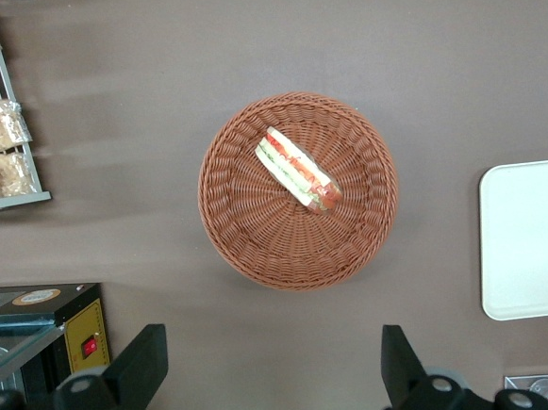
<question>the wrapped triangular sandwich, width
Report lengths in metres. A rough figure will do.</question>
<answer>0.05</answer>
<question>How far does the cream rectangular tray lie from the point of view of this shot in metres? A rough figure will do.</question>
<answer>0.61</answer>
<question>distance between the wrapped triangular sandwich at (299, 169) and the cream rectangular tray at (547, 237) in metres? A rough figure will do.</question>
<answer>0.44</answer>
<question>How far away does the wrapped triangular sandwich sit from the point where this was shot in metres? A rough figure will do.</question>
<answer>0.48</answer>
